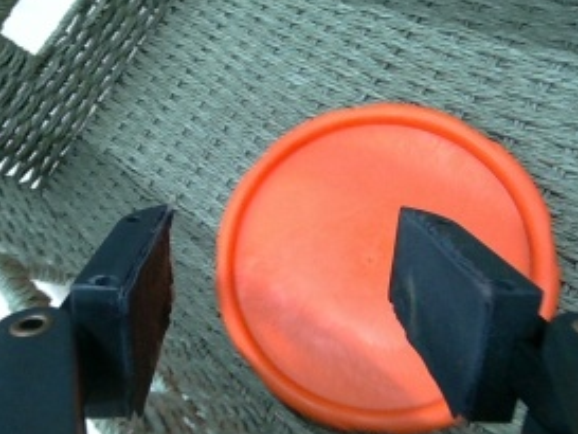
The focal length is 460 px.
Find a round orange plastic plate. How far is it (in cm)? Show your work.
Location: (375, 157)
Edge pixels: (267, 386), (492, 142)
Apparent span = √((492 - 267)² + (386 - 142)²) = 332 px
True span ≈ 14.7 cm
Depth = focal length × true span / apparent span = 460 × 14.7 / 332 = 20.4 cm
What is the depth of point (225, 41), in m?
0.320
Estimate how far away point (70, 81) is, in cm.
32.8
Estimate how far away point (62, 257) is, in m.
0.250
